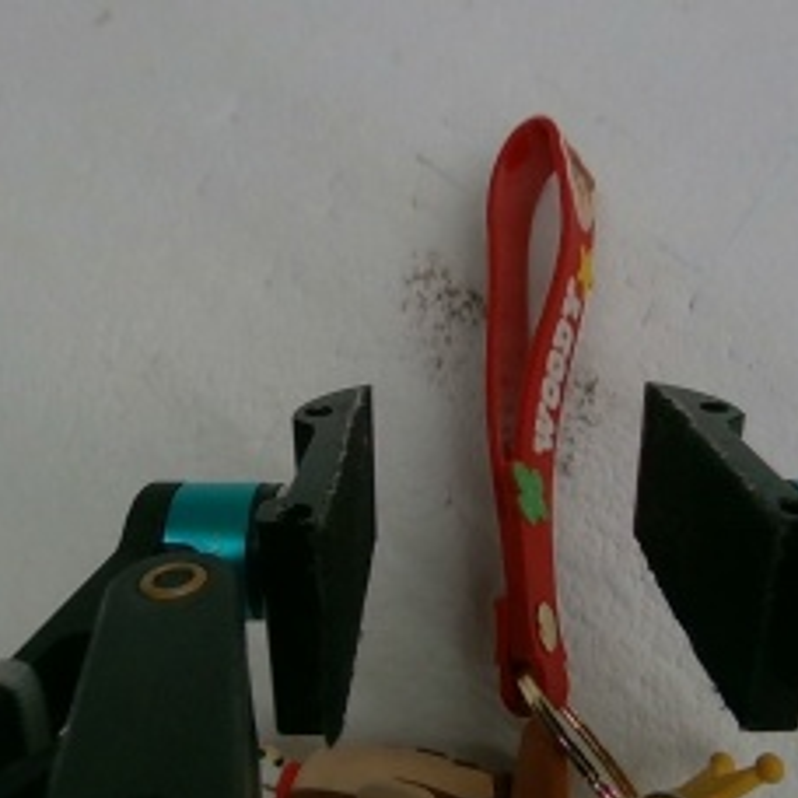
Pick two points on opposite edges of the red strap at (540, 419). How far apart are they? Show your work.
Actual size ≈ 10.4 cm
Endpoints: (540, 117), (540, 684)
Apparent size = 684 − 117 = 567 px
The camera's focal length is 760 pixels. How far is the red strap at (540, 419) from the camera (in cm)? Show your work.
Depth = focal length × actual size / apparent size = 760 × 10.4 / 567 = 13.9 cm
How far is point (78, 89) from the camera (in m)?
0.167
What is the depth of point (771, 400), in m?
0.147
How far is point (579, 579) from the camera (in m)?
0.140
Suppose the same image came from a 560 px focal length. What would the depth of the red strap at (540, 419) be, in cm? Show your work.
Depth = focal length × actual size / apparent size = 560 × 10.4 / 567 = 10.3 cm
